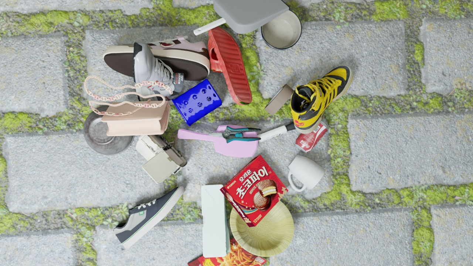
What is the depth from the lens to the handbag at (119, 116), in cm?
85.0
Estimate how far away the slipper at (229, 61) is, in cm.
95.2
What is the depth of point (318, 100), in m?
0.89
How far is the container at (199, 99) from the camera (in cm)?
95.4
